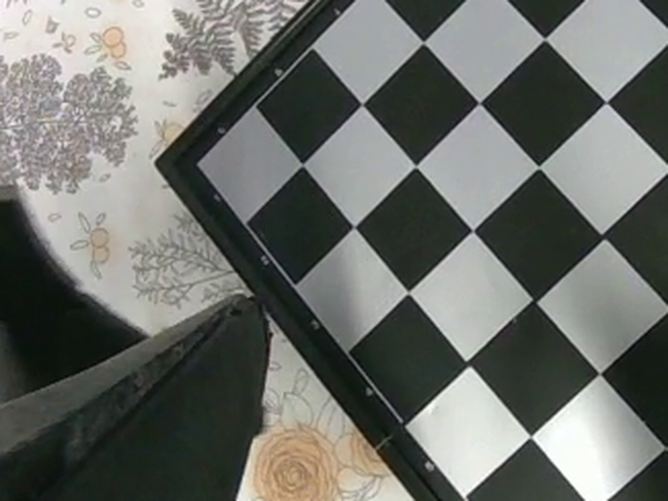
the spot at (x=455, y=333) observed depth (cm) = 34.5
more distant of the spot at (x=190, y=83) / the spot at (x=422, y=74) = spot at (x=190, y=83)
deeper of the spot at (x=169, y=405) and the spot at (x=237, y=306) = spot at (x=237, y=306)
